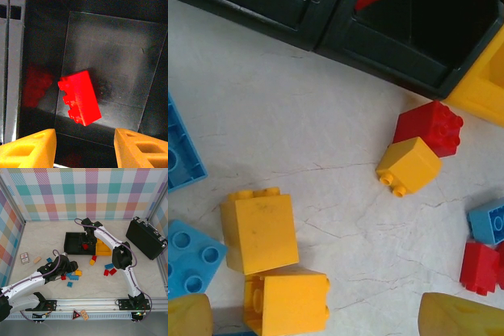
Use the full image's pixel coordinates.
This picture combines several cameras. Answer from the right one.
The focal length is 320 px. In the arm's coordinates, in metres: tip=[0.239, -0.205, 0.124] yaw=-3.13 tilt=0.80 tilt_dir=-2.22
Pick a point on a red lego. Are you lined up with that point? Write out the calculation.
Red lego: pixel (430, 128)
Going straight down, the gripper lands at: (214, 275)
Gap right in the picture ≈ 0.139 m
Gap up in the picture ≈ 0.100 m
Picture right, in the arm's axes = (cos(yaw), sin(yaw)) = (cos(-3.13), sin(-3.13)) = (-1.000, -0.012)
Picture up, in the arm's axes = (-sin(yaw), cos(yaw)) = (0.012, -1.000)
Move = gap right * picture right + gap up * picture up = 0.139 * (-1.000, -0.012) + 0.100 * (0.012, -1.000) = (-0.138, -0.102) m
New position = tip + move = (0.239, -0.205) + (-0.138, -0.102) = (0.101, -0.307) m
Length of the move = sqrt((-0.138)^2 + (-0.102)^2) = 0.172 m
Lined up (within 0.02 m)? 0.172 >= 0.02, so no
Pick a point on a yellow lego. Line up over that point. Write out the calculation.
Yellow lego: pixel (408, 165)
Going straight down, the gripper lands at: (214, 275)
Gap right in the picture ≈ 0.131 m
Gap up in the picture ≈ 0.073 m
Picture right, in the arm's axes = (cos(yaw), sin(yaw)) = (cos(-3.13), sin(-3.13)) = (-1.000, -0.012)
Picture up, in the arm's axes = (-sin(yaw), cos(yaw)) = (0.012, -1.000)
Move = gap right * picture right + gap up * picture up = 0.131 * (-1.000, -0.012) + 0.073 * (0.012, -1.000) = (-0.130, -0.075) m
New position = tip + move = (0.239, -0.205) + (-0.130, -0.075) = (0.109, -0.280) m
Length of the move = sqrt((-0.130)^2 + (-0.075)^2) = 0.150 m
Already lined up (within 0.02 m)? 0.150 >= 0.02, so no
